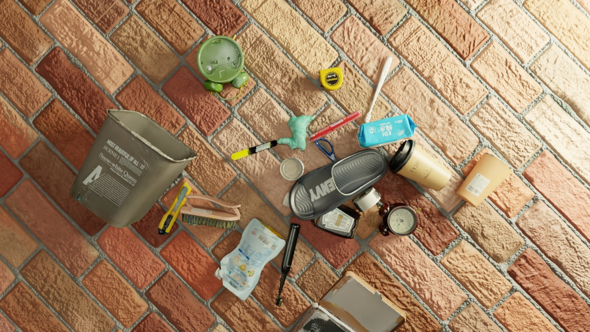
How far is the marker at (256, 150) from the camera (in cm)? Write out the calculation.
Edges: (230, 157), (277, 142)
Actual span parallel to the image plane ~ 12.5 cm
Span in the image = sqrt((277 - 230)**2 + (157 - 142)**2) = 49 px
Focal length ~ 420 px
Depth = focal length * actual span / span in the image = 420 * 12.5 / 49 = 107.1 cm
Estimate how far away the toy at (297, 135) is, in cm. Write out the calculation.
Edges: (302, 115), (293, 149)
Actual span parallel to the image plane ~ 9.0 cm
Span in the image = sqrt((302 - 293)**2 + (149 - 115)**2) = 35 px
Depth = focal length * actual span / span in the image = 420 * 9.0 / 35 = 108.0 cm
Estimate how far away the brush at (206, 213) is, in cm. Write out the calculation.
Edges: (180, 209), (240, 216)
Actual span parallel to the image plane ~ 15.1 cm
Span in the image = sqrt((240 - 180)**2 + (216 - 209)**2) = 60 px
Depth = focal length * actual span / span in the image = 420 * 15.1 / 60 = 105.7 cm
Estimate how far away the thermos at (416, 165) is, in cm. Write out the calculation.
Edges: (396, 151), (446, 185)
Actual span parallel to the image plane ~ 14.6 cm
Span in the image = sqrt((446 - 396)**2 + (185 - 151)**2) = 60 px
Depth = focal length * actual span / span in the image = 420 * 14.6 / 60 = 102.2 cm
